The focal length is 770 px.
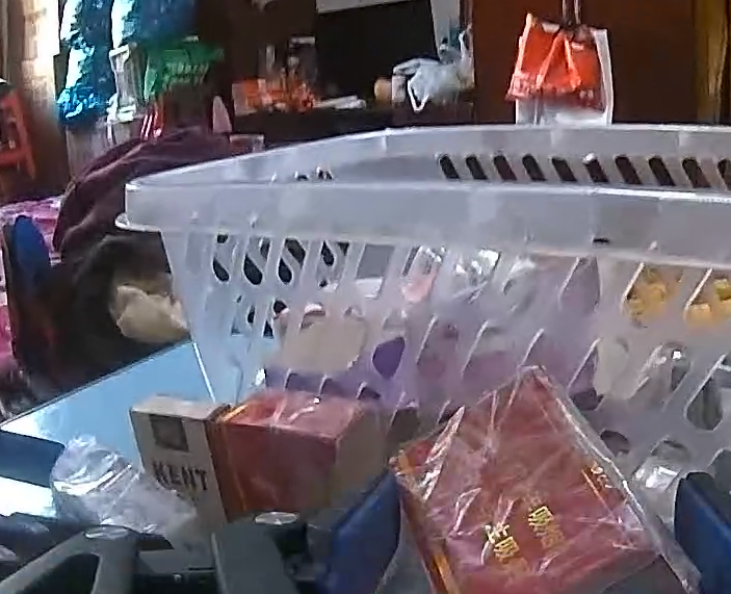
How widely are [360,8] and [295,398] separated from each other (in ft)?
10.21

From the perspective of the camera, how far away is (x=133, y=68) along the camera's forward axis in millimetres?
3088

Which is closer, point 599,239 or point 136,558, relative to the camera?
point 136,558

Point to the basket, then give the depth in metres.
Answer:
[548,231], 0.178 metres

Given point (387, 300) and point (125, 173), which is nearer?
point (387, 300)

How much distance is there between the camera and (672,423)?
183 millimetres

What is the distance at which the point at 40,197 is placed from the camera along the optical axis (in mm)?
3414

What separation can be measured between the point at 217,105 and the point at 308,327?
315.7 cm

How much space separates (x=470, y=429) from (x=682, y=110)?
2355mm

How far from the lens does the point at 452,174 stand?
401 mm

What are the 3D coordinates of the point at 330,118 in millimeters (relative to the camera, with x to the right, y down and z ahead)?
(-154, -699, 3018)

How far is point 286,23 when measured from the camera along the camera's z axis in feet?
10.98

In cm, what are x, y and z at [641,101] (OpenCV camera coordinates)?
(84.7, -62.3, 227.8)

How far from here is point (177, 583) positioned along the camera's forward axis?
0.305 ft

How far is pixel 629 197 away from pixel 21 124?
3.83 metres

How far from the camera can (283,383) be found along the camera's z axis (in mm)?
273

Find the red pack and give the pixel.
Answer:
(537, 524)

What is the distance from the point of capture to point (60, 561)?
87 mm

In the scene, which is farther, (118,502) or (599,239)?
(118,502)
